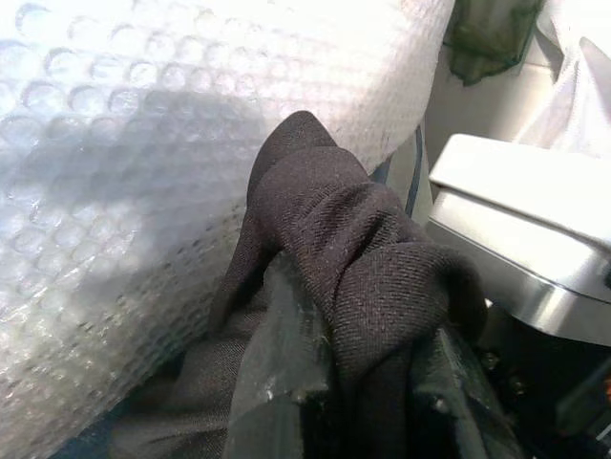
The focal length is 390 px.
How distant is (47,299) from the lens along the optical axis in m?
0.117

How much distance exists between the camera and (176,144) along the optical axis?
121 mm

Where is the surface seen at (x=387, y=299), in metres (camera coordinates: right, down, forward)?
(0.012, 0.011, 0.061)

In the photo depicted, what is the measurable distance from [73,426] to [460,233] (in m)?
0.166

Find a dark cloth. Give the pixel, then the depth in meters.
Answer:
[353,249], 0.068 meters

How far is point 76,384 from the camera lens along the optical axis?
145 mm

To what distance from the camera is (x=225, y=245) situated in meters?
0.162

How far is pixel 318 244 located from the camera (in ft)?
0.232

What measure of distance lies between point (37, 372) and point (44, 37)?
10.4 centimetres

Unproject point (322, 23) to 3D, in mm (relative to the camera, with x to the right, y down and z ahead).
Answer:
(4, -79, 147)

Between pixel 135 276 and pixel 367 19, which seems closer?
pixel 135 276

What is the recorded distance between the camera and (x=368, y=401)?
0.200 feet

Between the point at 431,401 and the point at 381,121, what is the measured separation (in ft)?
0.627

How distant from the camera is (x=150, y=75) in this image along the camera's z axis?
0.348 ft

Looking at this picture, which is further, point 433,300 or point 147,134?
point 147,134

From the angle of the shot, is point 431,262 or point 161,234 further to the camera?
point 161,234

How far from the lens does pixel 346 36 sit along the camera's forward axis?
0.161 metres
